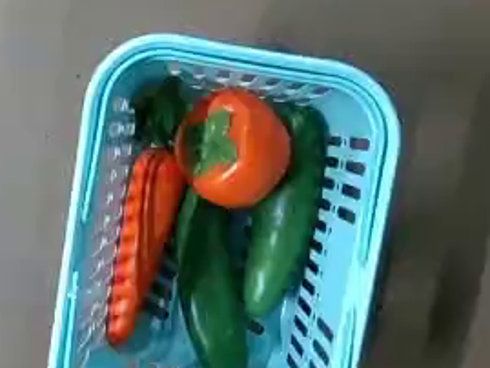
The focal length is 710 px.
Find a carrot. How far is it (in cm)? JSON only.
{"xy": [157, 177], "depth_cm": 55.0}
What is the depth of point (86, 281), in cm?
47.8
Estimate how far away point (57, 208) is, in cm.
59.4
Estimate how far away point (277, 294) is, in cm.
57.2
